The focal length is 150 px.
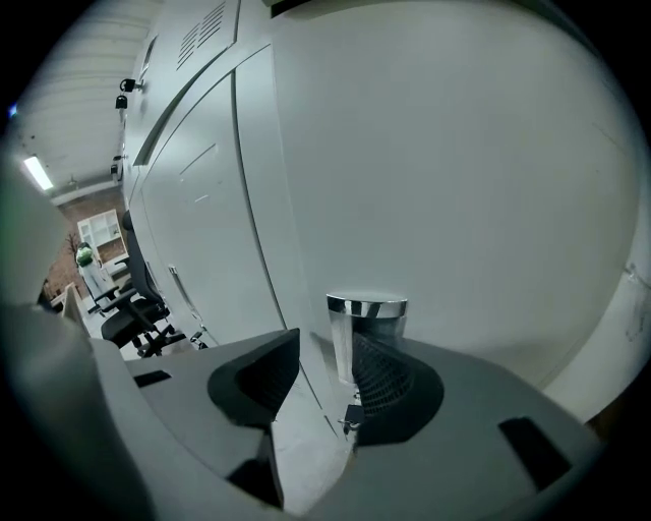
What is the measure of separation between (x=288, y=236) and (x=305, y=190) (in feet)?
0.087

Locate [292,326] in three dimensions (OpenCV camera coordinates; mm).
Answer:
(-26, 53, 116)

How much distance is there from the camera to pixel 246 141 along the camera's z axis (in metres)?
0.067

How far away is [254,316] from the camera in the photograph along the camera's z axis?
13.2cm

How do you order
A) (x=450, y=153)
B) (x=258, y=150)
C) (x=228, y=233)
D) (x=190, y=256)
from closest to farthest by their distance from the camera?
(x=450, y=153)
(x=258, y=150)
(x=228, y=233)
(x=190, y=256)

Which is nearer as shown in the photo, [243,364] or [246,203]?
[243,364]

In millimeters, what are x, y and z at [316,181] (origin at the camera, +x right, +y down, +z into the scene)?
(-4, -35, 65)

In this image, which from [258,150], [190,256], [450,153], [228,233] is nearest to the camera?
[450,153]

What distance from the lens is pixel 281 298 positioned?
0.348 feet

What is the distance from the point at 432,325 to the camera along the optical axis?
73 millimetres

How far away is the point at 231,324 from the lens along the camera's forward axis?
0.163 m

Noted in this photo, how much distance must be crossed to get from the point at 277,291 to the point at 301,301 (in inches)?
0.77

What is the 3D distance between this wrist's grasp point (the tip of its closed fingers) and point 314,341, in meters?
0.015

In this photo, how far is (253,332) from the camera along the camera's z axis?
5.83 inches

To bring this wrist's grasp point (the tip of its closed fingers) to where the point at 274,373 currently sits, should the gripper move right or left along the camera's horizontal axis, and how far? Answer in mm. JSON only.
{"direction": "left", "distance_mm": 20}

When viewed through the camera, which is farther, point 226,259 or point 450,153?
point 226,259

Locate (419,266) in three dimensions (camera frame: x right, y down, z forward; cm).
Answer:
(4.3, 0.3, 6.4)

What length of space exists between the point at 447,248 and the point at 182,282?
307 millimetres

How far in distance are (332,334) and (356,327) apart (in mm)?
18

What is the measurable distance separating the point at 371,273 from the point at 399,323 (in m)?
0.035

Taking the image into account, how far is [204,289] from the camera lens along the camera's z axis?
0.156m

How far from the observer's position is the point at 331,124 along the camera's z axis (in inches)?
2.04

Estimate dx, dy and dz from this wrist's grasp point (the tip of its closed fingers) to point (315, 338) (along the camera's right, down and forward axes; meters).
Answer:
(0.000, 0.008, 0.005)

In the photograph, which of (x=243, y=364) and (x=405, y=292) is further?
(x=405, y=292)

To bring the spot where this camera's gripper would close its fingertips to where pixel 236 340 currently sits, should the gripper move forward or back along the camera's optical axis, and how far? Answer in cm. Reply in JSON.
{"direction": "forward", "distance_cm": 7.6}

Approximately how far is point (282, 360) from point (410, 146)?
119 mm

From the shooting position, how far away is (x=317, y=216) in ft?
0.234
